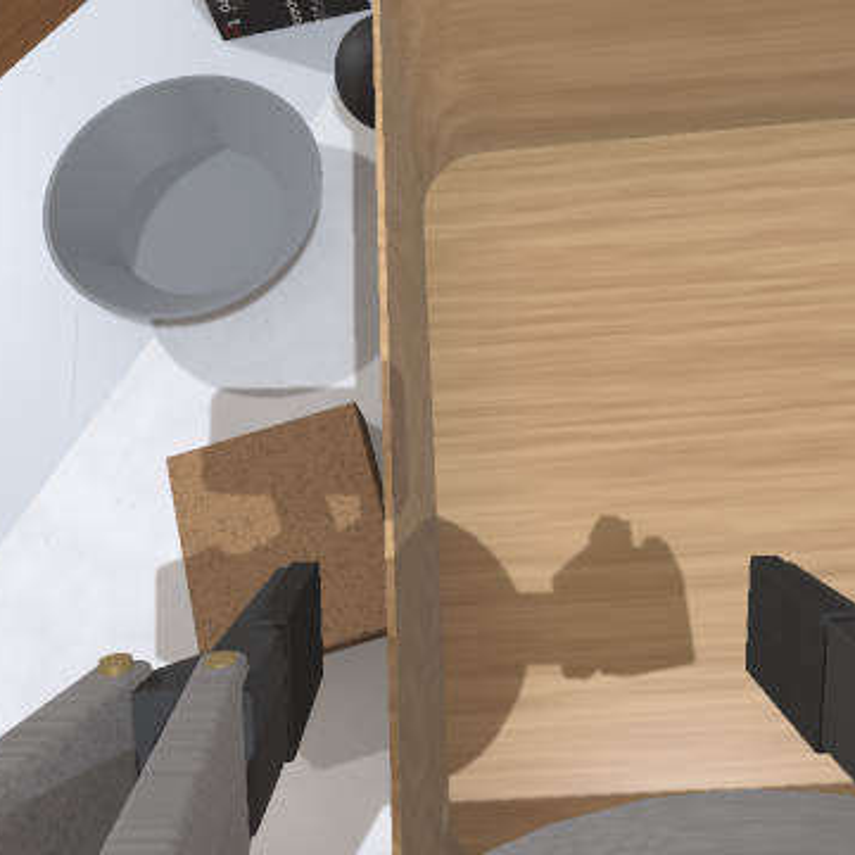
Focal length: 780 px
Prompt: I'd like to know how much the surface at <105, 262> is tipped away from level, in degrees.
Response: 46 degrees

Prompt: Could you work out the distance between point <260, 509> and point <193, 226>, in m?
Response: 0.128 m

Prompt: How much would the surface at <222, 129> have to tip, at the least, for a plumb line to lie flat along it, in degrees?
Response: 44 degrees

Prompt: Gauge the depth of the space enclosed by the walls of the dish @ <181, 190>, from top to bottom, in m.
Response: 0.019 m

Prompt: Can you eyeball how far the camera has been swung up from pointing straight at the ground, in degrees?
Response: 20 degrees

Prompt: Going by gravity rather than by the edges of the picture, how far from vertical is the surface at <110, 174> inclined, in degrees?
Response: 43 degrees

